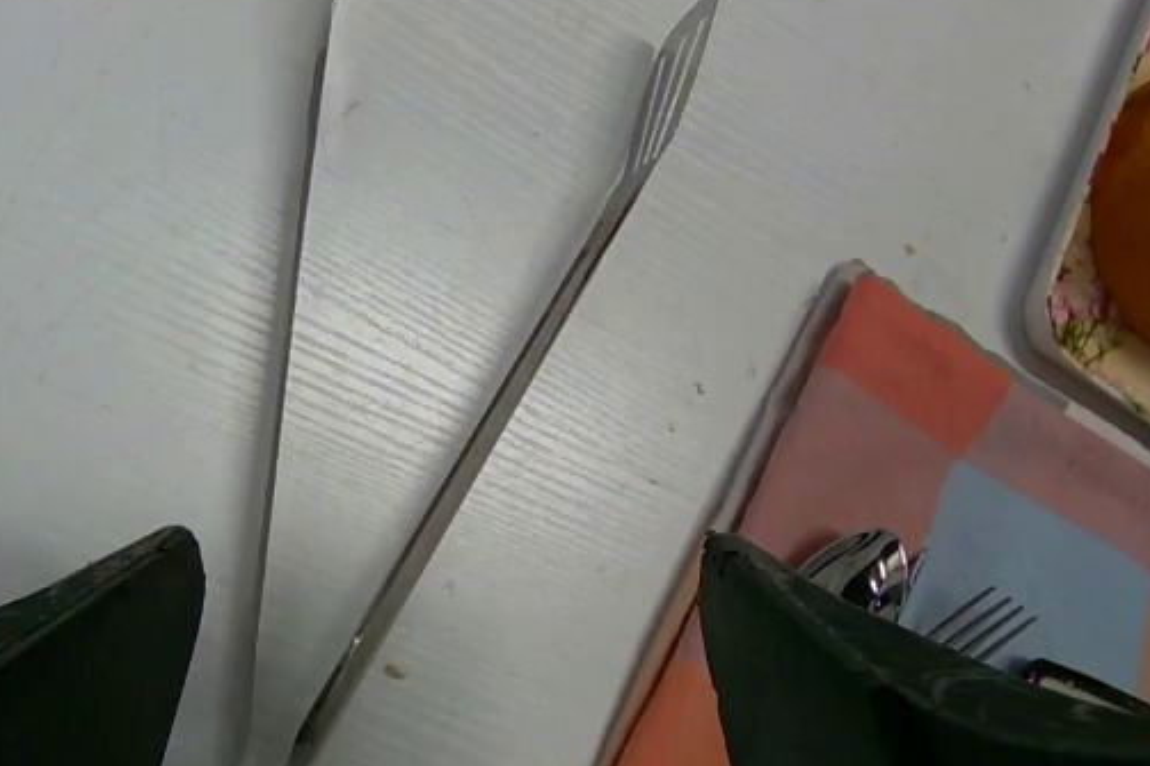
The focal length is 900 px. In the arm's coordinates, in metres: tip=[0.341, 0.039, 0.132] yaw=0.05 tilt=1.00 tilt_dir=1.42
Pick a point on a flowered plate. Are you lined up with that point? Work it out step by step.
Flowered plate: pixel (1073, 321)
Where the gripper would land if lowered vertically: (341, 540)
Error right in the image ~ 0.272 m
Error up in the image ~ 0.081 m
Image right, in the arm's axes = (cos(yaw), sin(yaw)) = (cos(0.05), sin(0.05)) = (0.999, 0.050)
Image up, in the arm's axes = (-sin(yaw), cos(yaw)) = (-0.050, 0.999)
Move = error right * image right + error up * image up = 0.272 * (0.999, 0.050) + 0.081 * (-0.050, 0.999) = (0.268, 0.095) m
Target = tip + move = (0.341, 0.039) + (0.268, 0.095) = (0.609, 0.134) m
Length of the move = sqrt(0.268**2 + 0.095**2) = 0.284 m
Lined up (within 0.02 m)? 0.284 >= 0.02, so no
